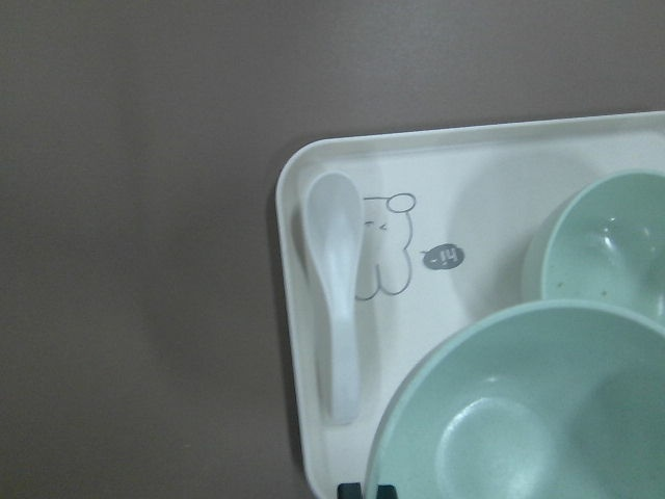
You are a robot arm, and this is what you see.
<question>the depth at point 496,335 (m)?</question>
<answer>0.179</answer>
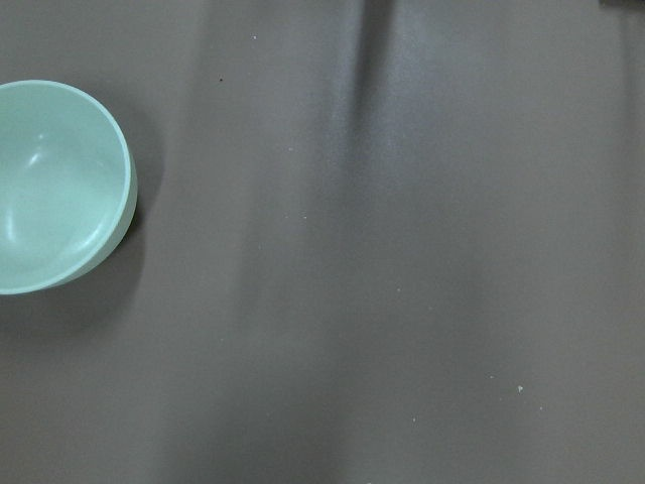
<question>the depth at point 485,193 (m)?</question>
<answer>0.332</answer>
